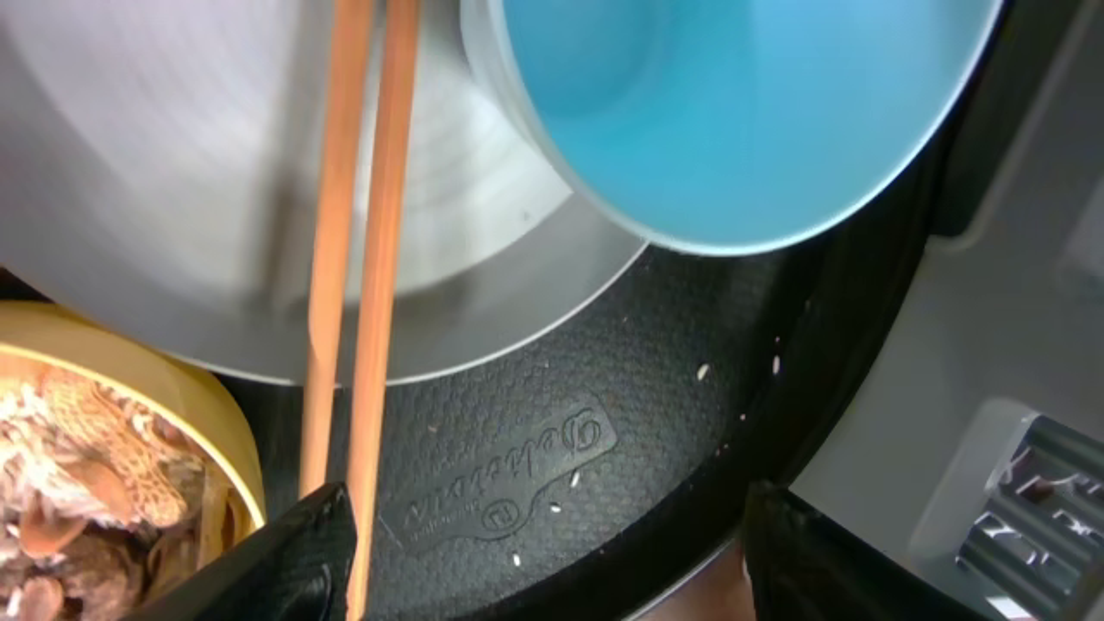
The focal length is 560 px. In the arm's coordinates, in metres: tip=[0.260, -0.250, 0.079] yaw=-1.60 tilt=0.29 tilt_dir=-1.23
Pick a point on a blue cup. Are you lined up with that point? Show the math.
Blue cup: at (730, 114)
Going straight down, the gripper lands at: (483, 350)
Offset right in the picture: about 0.050 m
Offset up in the picture: about 0.063 m
Picture right, in the arm's axes = (cos(yaw), sin(yaw)) = (cos(-1.60), sin(-1.60)) = (-0.029, -1.000)
Picture up, in the arm's axes = (-sin(yaw), cos(yaw)) = (1.000, -0.029)
Move = offset right * picture right + offset up * picture up = 0.050 * (-0.029, -1.000) + 0.063 * (1.000, -0.029) = (0.062, -0.052) m
Goal = tip + move = (0.260, -0.250) + (0.062, -0.052) = (0.322, -0.302) m
Distance to move = sqrt(0.062^2 + (-0.052)^2) = 0.081 m
Lined up (within 0.02 m)? 0.081 >= 0.02, so no
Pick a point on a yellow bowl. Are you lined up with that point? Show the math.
Yellow bowl: at (47, 335)
Going straight down, the gripper lands at: (483, 350)
Offset right in the picture: about -0.092 m
Offset up in the picture: about 0.020 m
Picture right, in the arm's axes = (cos(yaw), sin(yaw)) = (cos(-1.60), sin(-1.60)) = (-0.029, -1.000)
Picture up, in the arm's axes = (-sin(yaw), cos(yaw)) = (1.000, -0.029)
Move = offset right * picture right + offset up * picture up = -0.092 * (-0.029, -1.000) + 0.020 * (1.000, -0.029) = (0.023, 0.091) m
Goal = tip + move = (0.260, -0.250) + (0.023, 0.091) = (0.283, -0.159) m
Distance to move = sqrt(0.023^2 + 0.091^2) = 0.094 m
Lined up (within 0.02 m)? 0.094 >= 0.02, so no
